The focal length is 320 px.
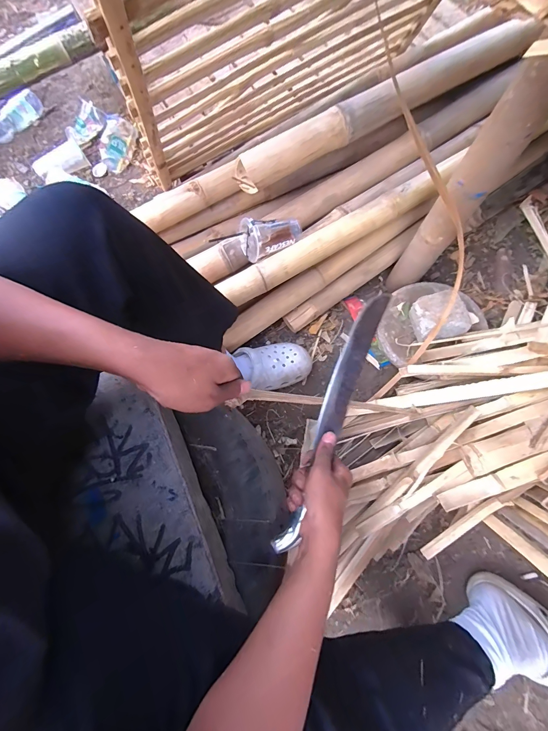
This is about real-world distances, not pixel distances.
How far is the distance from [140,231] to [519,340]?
30.38 inches

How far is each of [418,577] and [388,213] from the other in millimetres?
785

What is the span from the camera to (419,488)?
64.1 cm

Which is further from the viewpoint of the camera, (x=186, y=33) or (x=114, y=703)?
(x=186, y=33)

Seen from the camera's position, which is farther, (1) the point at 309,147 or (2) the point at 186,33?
(1) the point at 309,147

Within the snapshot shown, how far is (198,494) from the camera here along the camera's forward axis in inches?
19.75

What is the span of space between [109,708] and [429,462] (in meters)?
0.588

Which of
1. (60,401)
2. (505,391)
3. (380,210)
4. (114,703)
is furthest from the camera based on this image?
(380,210)

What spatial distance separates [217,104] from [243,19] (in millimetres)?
188

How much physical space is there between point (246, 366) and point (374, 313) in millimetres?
326

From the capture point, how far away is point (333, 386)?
1.542 feet

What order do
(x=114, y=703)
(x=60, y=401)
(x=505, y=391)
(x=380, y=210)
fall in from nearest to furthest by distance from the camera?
(x=114, y=703)
(x=60, y=401)
(x=505, y=391)
(x=380, y=210)

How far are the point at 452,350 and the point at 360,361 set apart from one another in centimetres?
38.2

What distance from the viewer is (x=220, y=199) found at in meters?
0.764

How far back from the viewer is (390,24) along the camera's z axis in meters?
0.733

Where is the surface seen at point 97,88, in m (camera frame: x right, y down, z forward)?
(-0.620, -0.972, 1.124)

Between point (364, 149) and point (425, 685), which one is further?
point (364, 149)

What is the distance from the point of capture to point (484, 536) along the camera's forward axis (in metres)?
0.670

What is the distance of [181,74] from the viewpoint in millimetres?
514

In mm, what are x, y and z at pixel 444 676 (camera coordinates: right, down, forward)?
(246, 448, 461)

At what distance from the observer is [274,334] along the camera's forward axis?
2.796 ft

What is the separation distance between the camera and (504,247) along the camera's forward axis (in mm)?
869

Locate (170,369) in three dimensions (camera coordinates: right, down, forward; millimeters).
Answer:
(-95, 4, 296)
